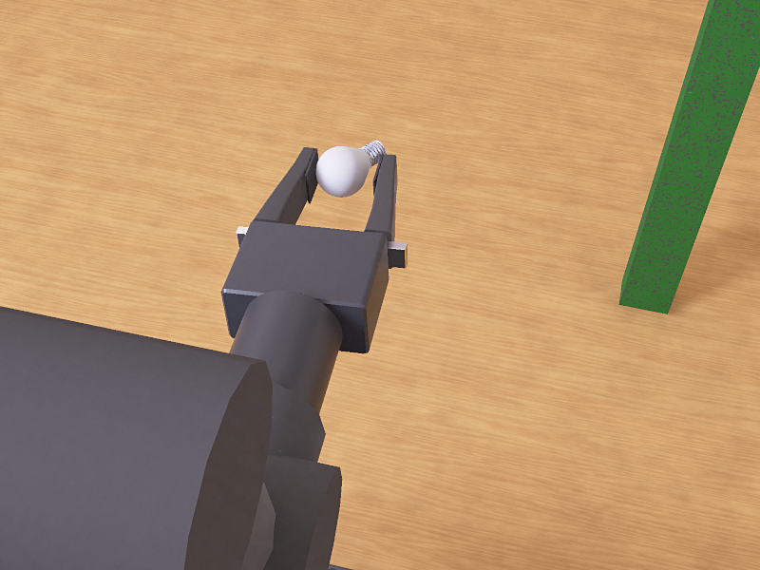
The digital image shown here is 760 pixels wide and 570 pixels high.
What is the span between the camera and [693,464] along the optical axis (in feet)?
5.35

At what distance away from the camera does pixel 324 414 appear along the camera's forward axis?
1.67 m

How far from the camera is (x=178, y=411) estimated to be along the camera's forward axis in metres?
0.30

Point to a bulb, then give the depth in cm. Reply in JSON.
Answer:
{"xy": [347, 168], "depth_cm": 69.5}

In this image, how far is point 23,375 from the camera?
30.7 cm

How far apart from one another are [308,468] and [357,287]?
132 millimetres

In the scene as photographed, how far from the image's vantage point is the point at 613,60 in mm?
2187

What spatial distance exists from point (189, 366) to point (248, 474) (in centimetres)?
4.9

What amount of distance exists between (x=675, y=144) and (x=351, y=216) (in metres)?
0.59

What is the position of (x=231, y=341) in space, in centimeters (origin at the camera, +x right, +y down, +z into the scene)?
(-22.7, 8.6, 174.2)

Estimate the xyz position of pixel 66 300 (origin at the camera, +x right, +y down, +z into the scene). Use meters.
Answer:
(-0.489, 0.024, 1.782)

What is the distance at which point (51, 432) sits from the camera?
297mm

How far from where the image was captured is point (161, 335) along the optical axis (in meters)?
1.75

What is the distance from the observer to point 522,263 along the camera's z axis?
1.86 metres

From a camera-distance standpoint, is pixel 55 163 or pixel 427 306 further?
pixel 55 163

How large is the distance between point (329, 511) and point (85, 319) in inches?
52.04

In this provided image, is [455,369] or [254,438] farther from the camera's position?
[455,369]

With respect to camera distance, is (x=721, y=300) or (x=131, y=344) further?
(x=721, y=300)
